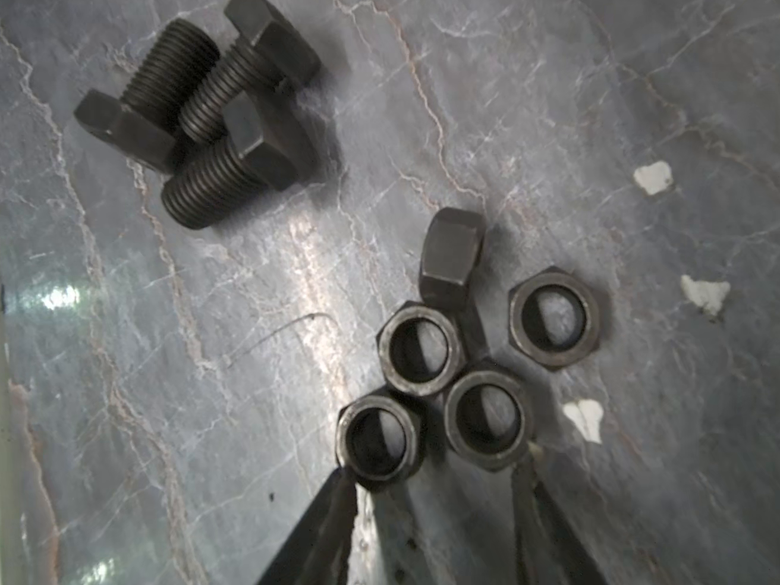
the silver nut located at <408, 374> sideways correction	Left: 4 mm.
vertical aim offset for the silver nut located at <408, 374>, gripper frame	Up: 19 mm.
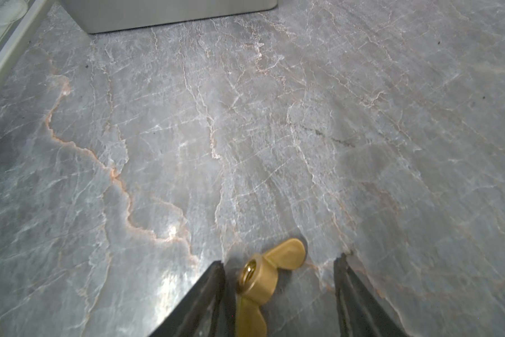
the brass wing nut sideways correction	Right: 6 mm.
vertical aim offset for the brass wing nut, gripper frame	Up: 9 mm.
